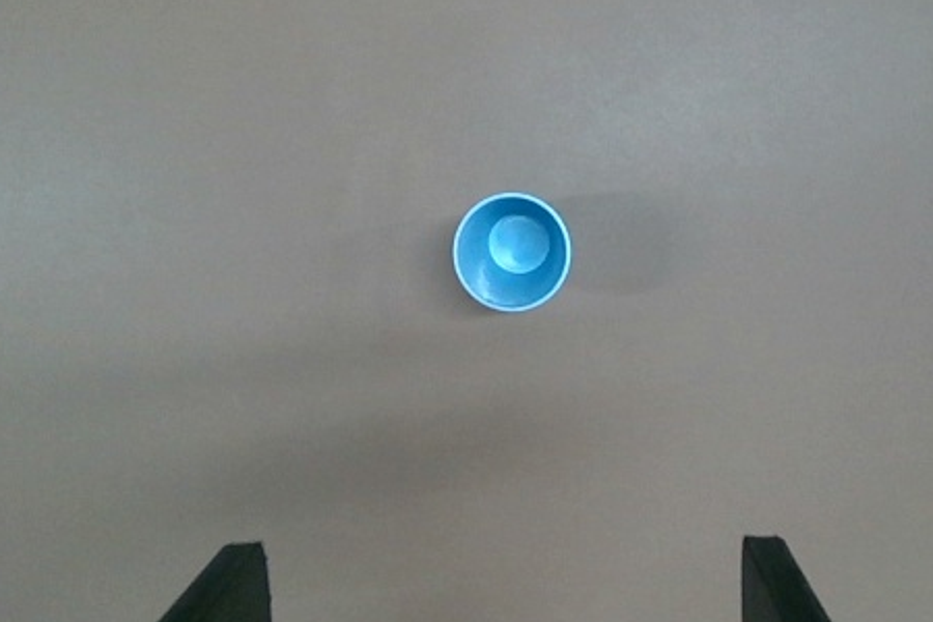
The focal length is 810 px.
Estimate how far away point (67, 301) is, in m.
0.65
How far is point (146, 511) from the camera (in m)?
0.66
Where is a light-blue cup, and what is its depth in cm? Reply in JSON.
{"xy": [509, 245], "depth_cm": 62.8}
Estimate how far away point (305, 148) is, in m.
0.63
